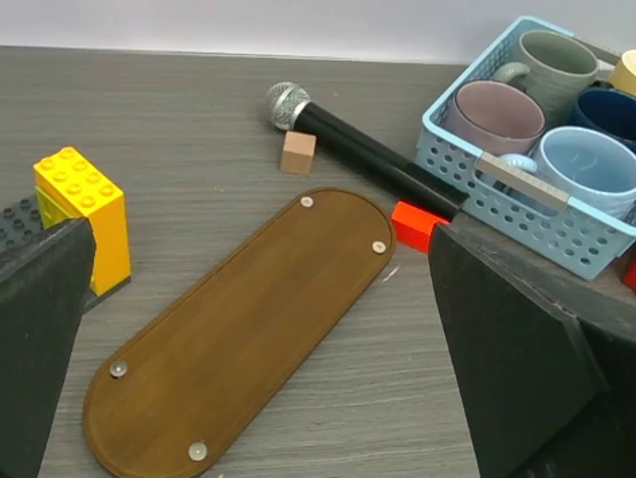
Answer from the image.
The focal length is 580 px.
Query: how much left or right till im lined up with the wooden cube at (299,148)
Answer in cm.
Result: Right 3.4 cm
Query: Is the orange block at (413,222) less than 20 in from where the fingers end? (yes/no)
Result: Yes
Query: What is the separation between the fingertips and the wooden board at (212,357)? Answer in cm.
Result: Approximately 28.8 cm
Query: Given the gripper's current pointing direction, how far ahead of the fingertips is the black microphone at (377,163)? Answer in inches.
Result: Approximately 11.1 in
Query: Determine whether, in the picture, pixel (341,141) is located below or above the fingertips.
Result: Above
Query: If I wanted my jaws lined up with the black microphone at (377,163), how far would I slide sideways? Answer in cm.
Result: Right 10.9 cm
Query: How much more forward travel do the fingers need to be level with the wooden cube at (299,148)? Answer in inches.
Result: Approximately 11.7 in
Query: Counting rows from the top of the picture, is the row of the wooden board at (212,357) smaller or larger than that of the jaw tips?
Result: Larger
